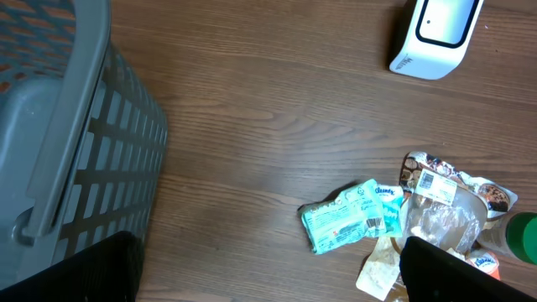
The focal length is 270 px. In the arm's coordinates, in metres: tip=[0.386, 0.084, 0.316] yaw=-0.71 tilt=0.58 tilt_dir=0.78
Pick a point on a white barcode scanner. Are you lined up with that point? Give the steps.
White barcode scanner: pixel (437, 24)
Where the gripper would land: (257, 199)
Offset right in the image ~ 0.246 m
Offset up in the image ~ 0.248 m
Image right, in the arm's axes = (cos(yaw), sin(yaw)) = (cos(-0.71), sin(-0.71)) = (0.758, -0.652)
Image up, in the arm's axes = (-sin(yaw), cos(yaw)) = (0.652, 0.758)
Move = offset right * image right + offset up * image up = 0.246 * (0.758, -0.652) + 0.248 * (0.652, 0.758) = (0.348, 0.028) m
Goal = tip + move = (0.386, 0.084) + (0.348, 0.028) = (0.734, 0.112) m
Length of the move = sqrt(0.348**2 + 0.028**2) = 0.349 m
Lined up (within 0.02 m)? 0.349 >= 0.02, so no
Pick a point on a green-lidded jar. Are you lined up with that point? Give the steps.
Green-lidded jar: pixel (509, 239)
Where the gripper would land: (257, 199)
Offset right in the image ~ 0.331 m
Offset up in the image ~ -0.045 m
Image right, in the arm's axes = (cos(yaw), sin(yaw)) = (cos(-0.71), sin(-0.71)) = (0.758, -0.652)
Image up, in the arm's axes = (-sin(yaw), cos(yaw)) = (0.652, 0.758)
Move = offset right * image right + offset up * image up = 0.331 * (0.758, -0.652) + (-0.045) * (0.652, 0.758) = (0.222, -0.250) m
Goal = tip + move = (0.386, 0.084) + (0.222, -0.250) = (0.608, -0.166) m
Length of the move = sqrt(0.222**2 + (-0.250)**2) = 0.334 m
Lined up (within 0.02 m)? 0.334 >= 0.02, so no
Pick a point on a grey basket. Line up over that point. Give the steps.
Grey basket: pixel (85, 125)
Where the gripper would land: (257, 199)
Offset right in the image ~ -0.107 m
Offset up in the image ~ 0.056 m
Image right, in the arm's axes = (cos(yaw), sin(yaw)) = (cos(-0.71), sin(-0.71)) = (0.758, -0.652)
Image up, in the arm's axes = (-sin(yaw), cos(yaw)) = (0.652, 0.758)
Move = offset right * image right + offset up * image up = -0.107 * (0.758, -0.652) + 0.056 * (0.652, 0.758) = (-0.045, 0.112) m
Goal = tip + move = (0.386, 0.084) + (-0.045, 0.112) = (0.341, 0.196) m
Length of the move = sqrt((-0.045)**2 + 0.112**2) = 0.121 m
Lined up before moving (within 0.02 m)? 0.121 >= 0.02, so no
